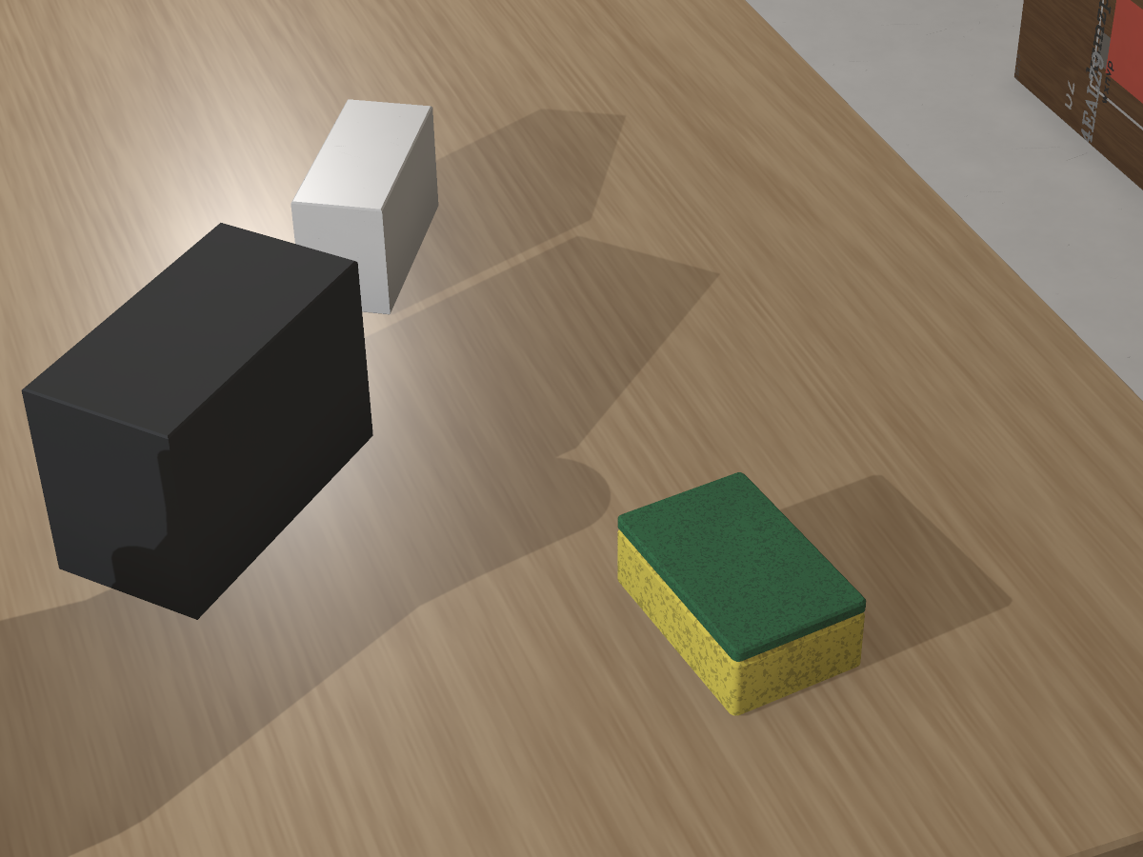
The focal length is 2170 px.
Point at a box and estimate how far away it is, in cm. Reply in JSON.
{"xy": [202, 417], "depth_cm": 80.3}
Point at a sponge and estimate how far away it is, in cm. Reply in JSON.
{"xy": [740, 592], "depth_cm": 79.9}
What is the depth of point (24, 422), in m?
0.944
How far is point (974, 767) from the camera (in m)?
0.775
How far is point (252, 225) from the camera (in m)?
1.067
